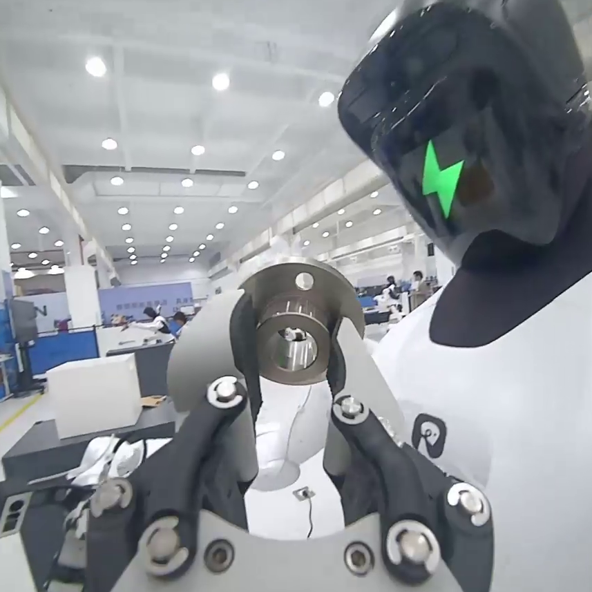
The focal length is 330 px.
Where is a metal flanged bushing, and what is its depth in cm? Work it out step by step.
Position in the image: (302, 300)
Opposite edges: (292, 258), (319, 380)
Span in the image = √((319 - 292)² + (380 - 258)²) = 125 px
Physical span ≈ 5.3 cm
Depth = focal length × physical span / span in the image = 330 × 5.3 / 125 = 14.0 cm
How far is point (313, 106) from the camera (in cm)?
539.8
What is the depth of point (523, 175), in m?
0.24
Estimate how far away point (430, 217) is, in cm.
30.8
